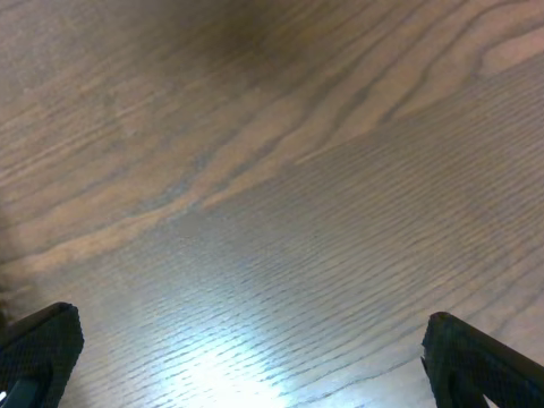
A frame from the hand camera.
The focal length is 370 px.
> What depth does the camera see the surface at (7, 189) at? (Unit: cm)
26.1 cm.
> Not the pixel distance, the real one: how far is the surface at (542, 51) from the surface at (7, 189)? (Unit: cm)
40.1 cm.
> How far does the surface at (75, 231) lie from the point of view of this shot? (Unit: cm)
26.3 cm.
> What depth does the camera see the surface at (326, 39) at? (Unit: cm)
26.6 cm.
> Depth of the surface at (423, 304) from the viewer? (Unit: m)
0.272 m.
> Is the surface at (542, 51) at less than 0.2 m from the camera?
No.
